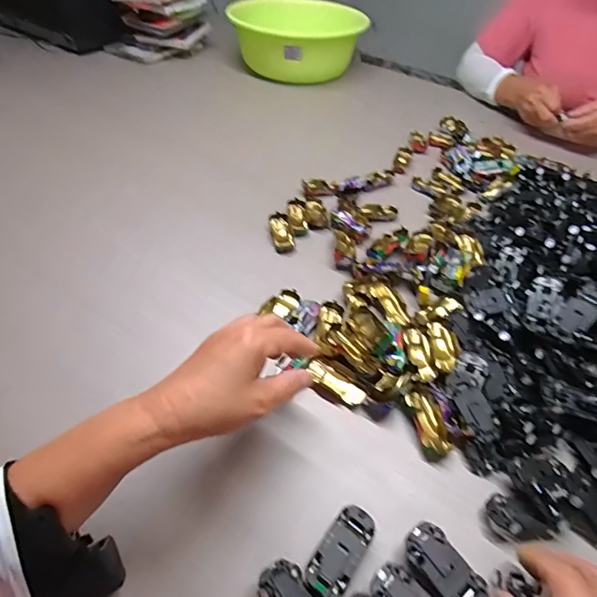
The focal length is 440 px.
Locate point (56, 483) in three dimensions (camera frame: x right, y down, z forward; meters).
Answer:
(-0.142, 0.108, 0.256)

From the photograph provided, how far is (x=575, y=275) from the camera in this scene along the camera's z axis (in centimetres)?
48.2

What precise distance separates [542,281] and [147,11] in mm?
990

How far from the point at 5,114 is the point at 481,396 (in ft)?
3.606

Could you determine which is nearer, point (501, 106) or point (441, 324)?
point (441, 324)

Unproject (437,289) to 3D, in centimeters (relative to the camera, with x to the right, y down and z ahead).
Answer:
(16.7, -1.1, 52.6)

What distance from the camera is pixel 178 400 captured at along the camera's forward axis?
281mm

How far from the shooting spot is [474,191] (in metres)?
0.698

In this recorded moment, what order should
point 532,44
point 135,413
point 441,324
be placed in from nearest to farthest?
point 135,413 < point 441,324 < point 532,44

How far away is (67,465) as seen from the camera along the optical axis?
10.21 inches

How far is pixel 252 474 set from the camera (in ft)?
1.241

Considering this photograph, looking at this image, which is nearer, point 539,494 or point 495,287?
point 539,494

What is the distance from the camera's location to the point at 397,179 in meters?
0.716

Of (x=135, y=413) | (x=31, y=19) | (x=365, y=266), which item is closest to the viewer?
(x=135, y=413)

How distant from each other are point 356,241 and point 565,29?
0.729m

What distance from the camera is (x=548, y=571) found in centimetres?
28.4

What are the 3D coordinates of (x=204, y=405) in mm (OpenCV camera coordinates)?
(-62, 70, 286)

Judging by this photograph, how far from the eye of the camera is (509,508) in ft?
1.133

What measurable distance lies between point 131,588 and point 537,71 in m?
1.150

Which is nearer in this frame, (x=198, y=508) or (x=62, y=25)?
(x=198, y=508)

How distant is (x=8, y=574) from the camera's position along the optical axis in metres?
0.242

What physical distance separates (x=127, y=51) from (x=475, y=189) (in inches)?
36.05

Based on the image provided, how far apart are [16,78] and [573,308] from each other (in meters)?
1.129
